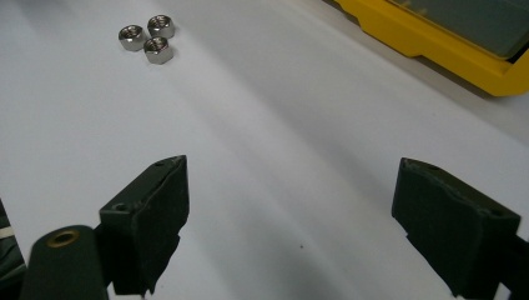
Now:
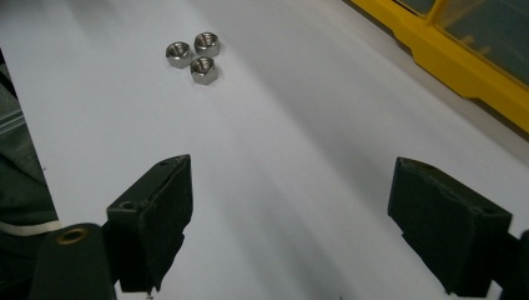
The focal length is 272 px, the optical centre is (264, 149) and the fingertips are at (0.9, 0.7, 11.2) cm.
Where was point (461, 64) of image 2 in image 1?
[403, 25]
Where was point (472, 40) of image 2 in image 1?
[411, 4]
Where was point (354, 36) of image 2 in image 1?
[305, 12]
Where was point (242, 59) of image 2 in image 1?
[197, 38]
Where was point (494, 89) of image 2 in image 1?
[435, 44]
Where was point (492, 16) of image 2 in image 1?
out of view
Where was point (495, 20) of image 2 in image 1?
out of view
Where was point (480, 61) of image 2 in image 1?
[422, 22]
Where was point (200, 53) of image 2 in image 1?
[154, 34]
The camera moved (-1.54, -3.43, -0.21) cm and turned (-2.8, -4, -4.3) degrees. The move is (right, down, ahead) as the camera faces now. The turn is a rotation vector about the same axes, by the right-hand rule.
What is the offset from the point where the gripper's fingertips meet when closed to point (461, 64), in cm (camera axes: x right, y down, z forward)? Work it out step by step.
Same point in image 1: (403, 25)
Lens distortion: small
Without the rotation = (403, 25) rotated by (2.8, 4, 4.3) degrees = (442, 15)
Shift in y = 15 − 64 = -49 px
Pixels from centre = 15 − 149 = -134 px
Depth = (focal length × move down − pixels from centre × move ahead) / shift = (272 × (-3.43) − (-134) × (-0.21)) / (-49) = (-932.96 − 28.14) / (-49) = -961.1 / (-49) = 19.6 cm
Right of the camera = (x − centre x) × depth / focal length = (461 − 264) × 19.6 / 272 = 14.2 cm
Down from the camera = (y − centre y) × depth / focal length = (64 − 149) × 19.6 / 272 = -6.1 cm
Offset = (right, down, depth) − fingertips = (14.2, -6.1, 19.6) − (0.9, 0.7, 11.2) = (13.3, -6.8, 8.4) cm
Between the fingers? no
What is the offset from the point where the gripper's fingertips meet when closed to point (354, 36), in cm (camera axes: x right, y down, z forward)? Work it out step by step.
Same point in image 1: (305, 12)
Lens distortion: small
Without the rotation = (305, 12) rotated by (2.8, 4, 4.3) degrees = (337, -3)
Shift in y = -3 − 36 = -39 px
Pixels from centre = -3 − 149 = -152 px
Depth = (focal length × move down − pixels from centre × move ahead) / shift = (272 × (-3.43) − (-152) × (-0.21)) / (-39) = (-932.96 − 31.92) / (-39) = -964.88 / (-39) = 24.7 cm
Right of the camera = (x − centre x) × depth / focal length = (354 − 264) × 24.7 / 272 = 8.2 cm
Down from the camera = (y − centre y) × depth / focal length = (36 − 149) × 24.7 / 272 = -10.3 cm
Offset = (right, down, depth) − fingertips = (8.2, -10.3, 24.7) − (0.9, 0.7, 11.2) = (7.3, -11.0, 13.5) cm
Between the fingers? no
